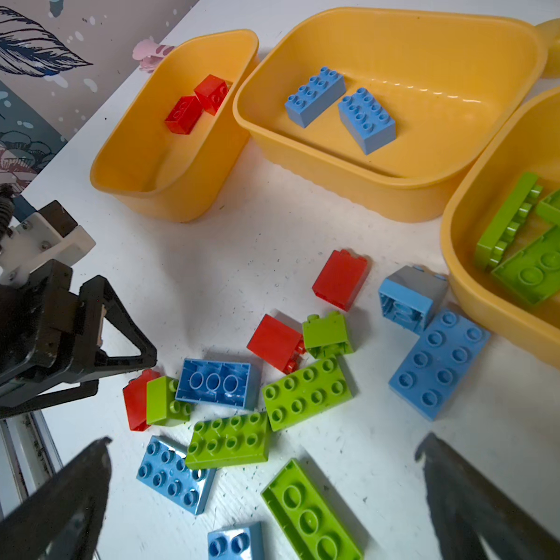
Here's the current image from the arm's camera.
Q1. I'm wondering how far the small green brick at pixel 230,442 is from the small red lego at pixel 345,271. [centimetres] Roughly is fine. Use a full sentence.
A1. The 3D distance between the small red lego at pixel 345,271 and the small green brick at pixel 230,442 comes to 15 cm.

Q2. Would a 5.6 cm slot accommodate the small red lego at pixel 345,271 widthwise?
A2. Yep.

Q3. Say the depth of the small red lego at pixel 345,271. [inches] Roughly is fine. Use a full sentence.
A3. The distance between the lens and the small red lego at pixel 345,271 is 10 in.

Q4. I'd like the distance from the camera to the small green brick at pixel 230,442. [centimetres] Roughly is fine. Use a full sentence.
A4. The small green brick at pixel 230,442 lies at roughly 23 cm from the camera.

